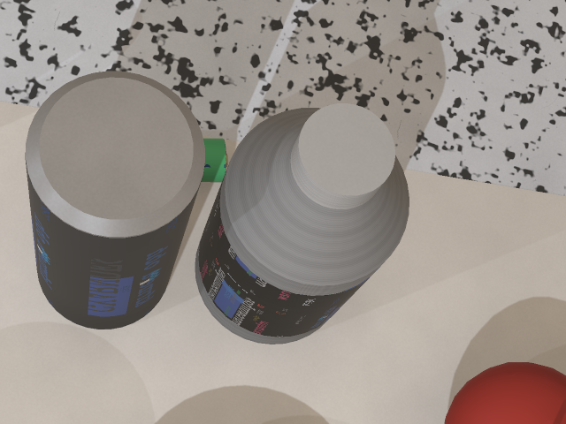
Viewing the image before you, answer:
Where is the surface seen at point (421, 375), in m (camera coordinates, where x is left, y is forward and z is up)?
(-0.057, 0.465, -0.068)

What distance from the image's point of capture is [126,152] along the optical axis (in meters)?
0.330

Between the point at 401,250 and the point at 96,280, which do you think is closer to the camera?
the point at 96,280

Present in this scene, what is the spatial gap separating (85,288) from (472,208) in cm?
18.7

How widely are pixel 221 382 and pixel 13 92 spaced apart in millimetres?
150

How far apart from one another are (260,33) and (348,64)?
0.137 feet

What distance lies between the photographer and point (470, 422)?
16.43 inches

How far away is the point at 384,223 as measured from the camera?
366 mm

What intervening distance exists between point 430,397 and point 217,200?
13.4 centimetres

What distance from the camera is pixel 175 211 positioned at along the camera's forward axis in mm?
330

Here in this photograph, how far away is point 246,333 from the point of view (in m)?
0.448

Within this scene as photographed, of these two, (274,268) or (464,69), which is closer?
(274,268)

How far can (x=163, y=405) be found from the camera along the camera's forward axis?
0.442 m

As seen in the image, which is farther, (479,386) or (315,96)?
(315,96)

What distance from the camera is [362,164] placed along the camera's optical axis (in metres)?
0.338

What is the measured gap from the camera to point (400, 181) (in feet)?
1.237

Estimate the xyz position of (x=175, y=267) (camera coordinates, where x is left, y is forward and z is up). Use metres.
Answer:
(0.044, 0.461, -0.023)
